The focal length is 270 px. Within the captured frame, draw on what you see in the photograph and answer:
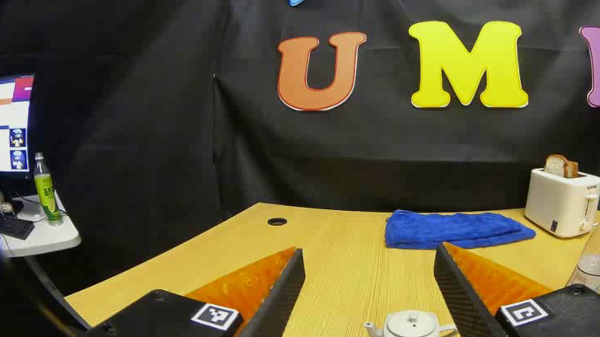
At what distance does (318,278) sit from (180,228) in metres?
0.598

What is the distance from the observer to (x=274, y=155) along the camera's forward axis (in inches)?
32.72

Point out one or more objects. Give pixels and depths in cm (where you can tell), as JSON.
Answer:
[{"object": "wooden table", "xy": [340, 237], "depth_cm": 56.2}, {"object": "green bottle", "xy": [44, 188]}, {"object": "white toaster", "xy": [562, 201], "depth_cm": 32.8}, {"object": "monitor", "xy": [2, 124]}, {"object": "small white teapot", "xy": [410, 332], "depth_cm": 19.0}, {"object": "folded blue cloth", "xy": [457, 228], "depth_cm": 46.5}]

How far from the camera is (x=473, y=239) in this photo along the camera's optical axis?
0.427 meters

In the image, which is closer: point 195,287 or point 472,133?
point 195,287

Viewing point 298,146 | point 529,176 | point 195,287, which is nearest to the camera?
point 195,287

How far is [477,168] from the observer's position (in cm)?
55.6

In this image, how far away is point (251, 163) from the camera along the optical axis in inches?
34.91

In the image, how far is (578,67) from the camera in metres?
0.346

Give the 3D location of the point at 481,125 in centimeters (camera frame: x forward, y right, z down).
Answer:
(53.5, 44.9, -11.6)

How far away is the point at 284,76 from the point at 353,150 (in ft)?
1.166

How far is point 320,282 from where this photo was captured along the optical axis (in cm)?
39.4

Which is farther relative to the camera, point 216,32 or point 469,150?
point 216,32

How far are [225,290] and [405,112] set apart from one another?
649mm

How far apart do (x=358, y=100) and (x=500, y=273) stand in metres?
0.664

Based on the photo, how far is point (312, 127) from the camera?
753 mm

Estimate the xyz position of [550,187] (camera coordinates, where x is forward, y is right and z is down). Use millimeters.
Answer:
(372, 523, 67)

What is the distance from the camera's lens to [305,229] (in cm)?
61.9
